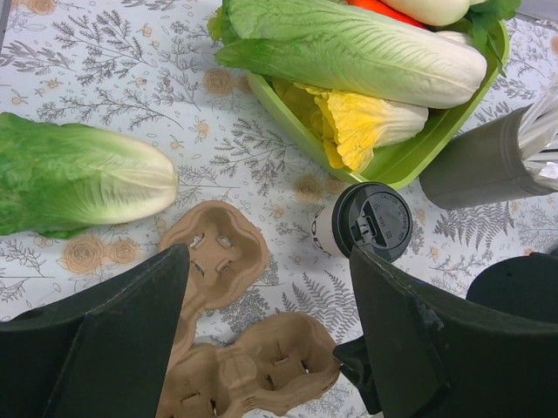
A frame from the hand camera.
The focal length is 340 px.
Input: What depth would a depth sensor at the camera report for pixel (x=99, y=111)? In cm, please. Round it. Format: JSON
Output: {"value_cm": 40}
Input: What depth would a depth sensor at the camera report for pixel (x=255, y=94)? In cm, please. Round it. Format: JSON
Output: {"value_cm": 42}
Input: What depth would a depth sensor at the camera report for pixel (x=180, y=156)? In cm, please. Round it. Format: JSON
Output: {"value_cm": 42}
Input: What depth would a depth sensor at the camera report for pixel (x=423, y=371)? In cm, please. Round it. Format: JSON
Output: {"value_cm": 8}
